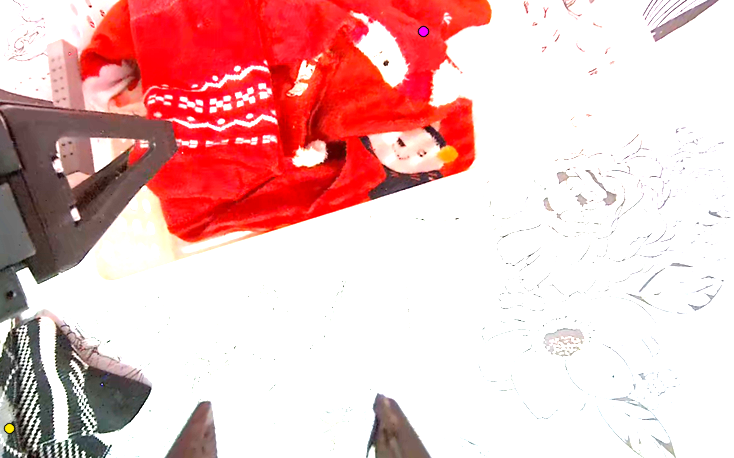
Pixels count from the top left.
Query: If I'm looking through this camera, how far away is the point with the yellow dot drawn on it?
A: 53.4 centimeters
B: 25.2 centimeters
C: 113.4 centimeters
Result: B
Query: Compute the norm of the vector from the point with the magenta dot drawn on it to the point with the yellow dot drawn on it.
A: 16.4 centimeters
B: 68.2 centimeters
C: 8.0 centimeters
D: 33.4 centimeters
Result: D
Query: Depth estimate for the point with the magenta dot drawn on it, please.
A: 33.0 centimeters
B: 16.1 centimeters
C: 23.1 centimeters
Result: C
